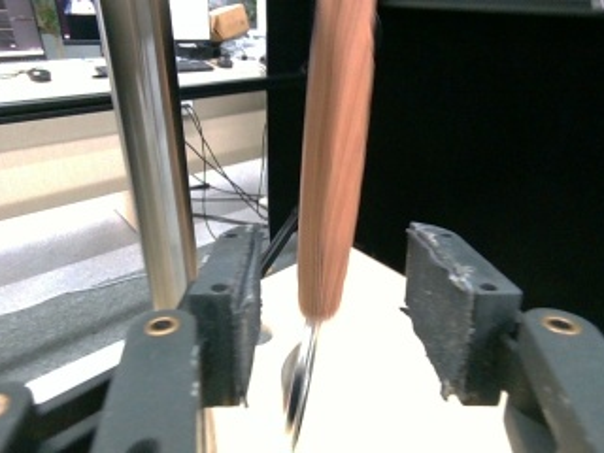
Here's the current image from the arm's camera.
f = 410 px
[INFO] the spot at (78, 268) camera distance: 7.8 ft.
[INFO] the spot at (55, 40) camera distance: 7.4 ft.
[INFO] the spot at (570, 284) camera distance: 3.4 ft.
[INFO] the spot at (544, 291) camera distance: 3.6 ft.
[INFO] the spot at (80, 129) camera distance: 6.1 ft.
[INFO] the spot at (593, 314) camera distance: 3.3 ft.
[INFO] sensor-to-spot at (208, 197) distance: 10.2 ft.
[INFO] distance the spot at (208, 197) to the spot at (570, 284): 8.2 ft.
